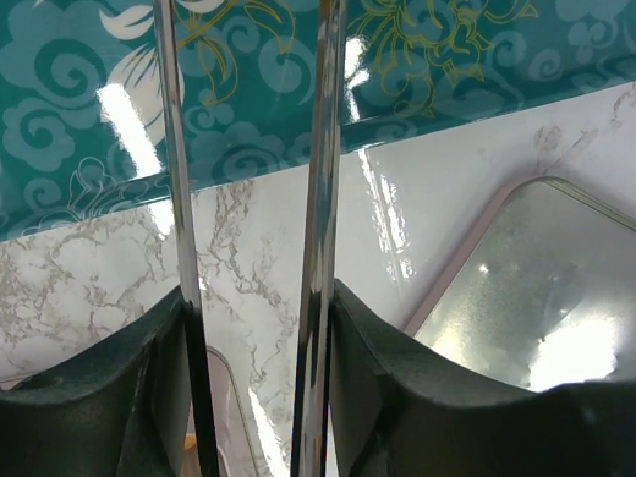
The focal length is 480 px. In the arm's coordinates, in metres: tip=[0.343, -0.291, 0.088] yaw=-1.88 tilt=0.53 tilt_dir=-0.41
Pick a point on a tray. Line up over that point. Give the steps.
Tray: pixel (14, 104)
Spot straight below the gripper: (250, 216)
Error right in the picture ≈ -0.094 m
Error up in the picture ≈ 0.052 m
Picture right, in the arm's axes = (cos(yaw), sin(yaw)) = (cos(-1.88), sin(-1.88)) = (-0.304, -0.953)
Picture up, in the arm's axes = (-sin(yaw), cos(yaw)) = (0.953, -0.304)
Move = error right × picture right + error up × picture up = -0.094 × (-0.304, -0.953) + 0.052 × (0.953, -0.304) = (0.078, 0.074) m
New position = tip + move = (0.343, -0.291) + (0.078, 0.074) = (0.421, -0.217) m
Length of the move = √(0.078² + 0.074²) = 0.108 m
Lined up before moving (within 0.02 m)? 0.108 ≥ 0.02, so no
